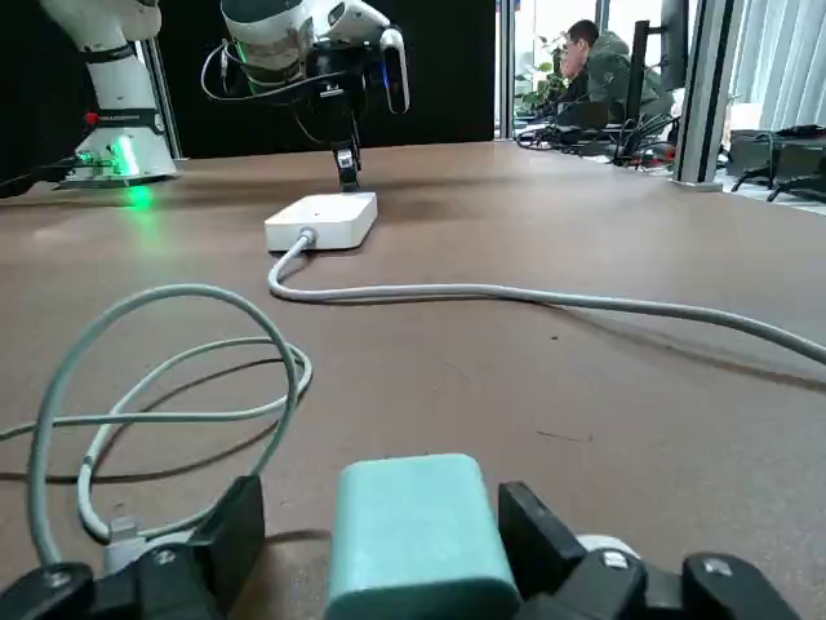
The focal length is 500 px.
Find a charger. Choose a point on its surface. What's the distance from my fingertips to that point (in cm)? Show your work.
Where the fingertips would meet: at (387, 487), depth ~ 15.6 cm
Charger: at (413, 557), depth ~ 10.9 cm
Forward = object depth - fingertip depth = 10.9 - 15.6 = -4.7 cm
Right of the fingertips ~ 0.8 cm
Down from the fingertips ~ -0.1 cm
Total distance = sqrt(forward**2 + right**2 + down**2) = sqrt((-4.7)**2 + 0.8**2 + (-0.1)**2) = 4.8 cm
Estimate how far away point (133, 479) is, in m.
0.18
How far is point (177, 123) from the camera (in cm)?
163.0
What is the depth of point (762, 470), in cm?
16.6
